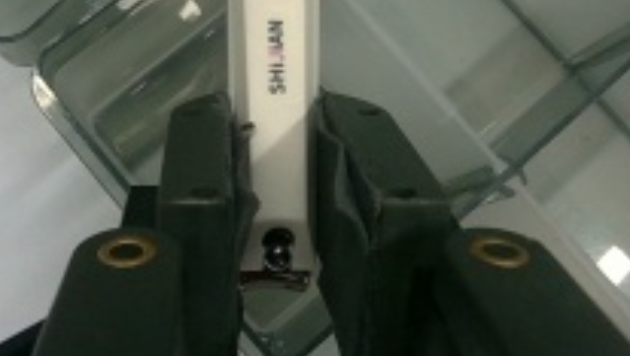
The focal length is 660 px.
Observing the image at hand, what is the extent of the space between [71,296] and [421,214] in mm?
37

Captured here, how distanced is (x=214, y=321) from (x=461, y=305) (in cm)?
2.6

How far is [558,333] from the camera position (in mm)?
60

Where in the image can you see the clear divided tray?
[558,117]

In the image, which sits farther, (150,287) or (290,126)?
(290,126)

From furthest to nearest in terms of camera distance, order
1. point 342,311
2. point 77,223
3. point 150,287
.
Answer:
point 77,223, point 342,311, point 150,287

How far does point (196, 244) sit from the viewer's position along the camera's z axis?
0.232 feet

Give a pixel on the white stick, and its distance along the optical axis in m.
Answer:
[275, 59], 0.090 m

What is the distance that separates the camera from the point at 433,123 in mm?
116

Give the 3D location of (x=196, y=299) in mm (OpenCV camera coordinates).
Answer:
(-13, 13, 72)

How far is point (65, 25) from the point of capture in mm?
102

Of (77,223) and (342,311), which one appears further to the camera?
(77,223)

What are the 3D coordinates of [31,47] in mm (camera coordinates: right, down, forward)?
(-49, -22, 108)

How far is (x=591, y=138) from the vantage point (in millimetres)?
159

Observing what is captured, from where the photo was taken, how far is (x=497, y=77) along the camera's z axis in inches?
6.19

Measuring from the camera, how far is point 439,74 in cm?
15.5

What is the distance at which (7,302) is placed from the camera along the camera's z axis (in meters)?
0.133

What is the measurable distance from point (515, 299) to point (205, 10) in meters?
0.107

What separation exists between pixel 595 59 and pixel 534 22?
18 mm
